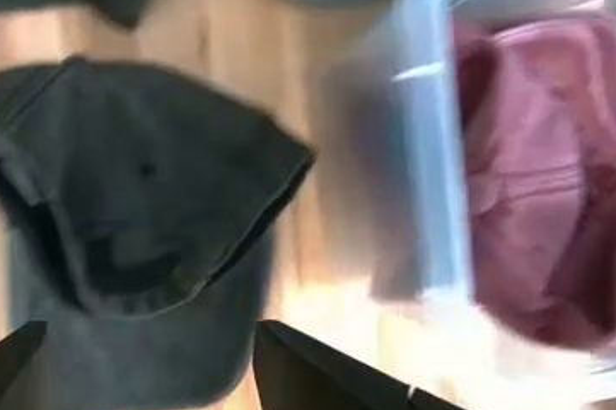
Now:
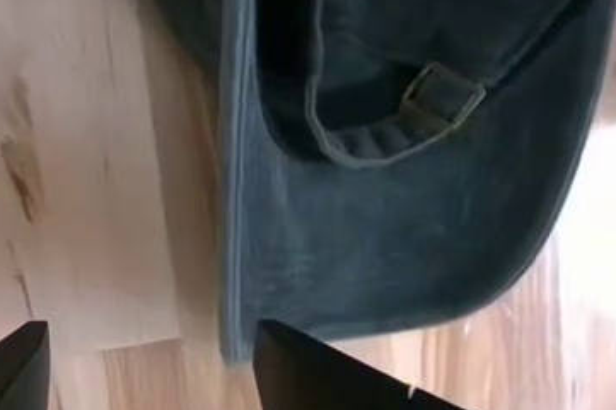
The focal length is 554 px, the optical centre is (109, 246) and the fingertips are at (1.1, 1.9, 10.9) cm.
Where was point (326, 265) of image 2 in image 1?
[123, 373]
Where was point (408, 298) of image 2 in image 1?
[179, 393]
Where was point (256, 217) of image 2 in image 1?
[65, 350]
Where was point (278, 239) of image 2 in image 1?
[82, 359]
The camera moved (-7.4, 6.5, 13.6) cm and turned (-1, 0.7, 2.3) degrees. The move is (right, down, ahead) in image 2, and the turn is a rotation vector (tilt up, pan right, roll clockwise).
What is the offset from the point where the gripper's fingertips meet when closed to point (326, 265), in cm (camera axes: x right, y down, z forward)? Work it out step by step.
In image 1: (123, 373)
Lens distortion: small
With the camera's turn undone = (123, 373) rotated by (1, -0.7, -2.3) degrees = (121, 362)
Shift in x = 121 - 326 = -205 px
Pixels from centre = 121 - 109 = 12 px
Depth = (focal length * move right - pixels from centre * move ahead) / shift = (554 * (-7.4) - 12 * 13.6) / (-205) = (-4099.6 - 163.2) / (-205) = -4262.8 / (-205) = 20.8 cm
Right of the camera = (x - centre x) * depth / focal length = (326 - 109) * 20.8 / 554 = 8.1 cm
Down from the camera = (y - centre y) * depth / focal length = (265 - 246) * 20.8 / 554 = 0.7 cm
Offset = (right, down, depth) - fingertips = (8.1, 0.7, 20.8) - (1.1, 1.9, 10.9) = (7.0, -1.2, 9.9) cm
Would closing now pinch that exact spot? no
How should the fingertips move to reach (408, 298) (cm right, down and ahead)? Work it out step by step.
In image 1: (179, 393)
Lens distortion: small
With the camera's turn undone = (179, 393) rotated by (1, -0.7, -2.3) degrees = (177, 380)
Shift in x = 177 - 408 = -231 px
Pixels from centre = 177 - 109 = 68 px
Depth = (focal length * move right - pixels from centre * move ahead) / shift = (554 * (-7.4) - 68 * 13.6) / (-231) = (-4099.6 - 924.8) / (-231) = -5024.4 / (-231) = 21.8 cm
Right of the camera = (x - centre x) * depth / focal length = (408 - 109) * 21.8 / 554 = 11.8 cm
Down from the camera = (y - centre y) * depth / focal length = (298 - 246) * 21.8 / 554 = 2.0 cm
Offset = (right, down, depth) - fingertips = (11.8, 2.0, 21.8) - (1.1, 1.9, 10.9) = (10.7, 0.1, 10.9) cm
Would closing now pinch that exact spot? no
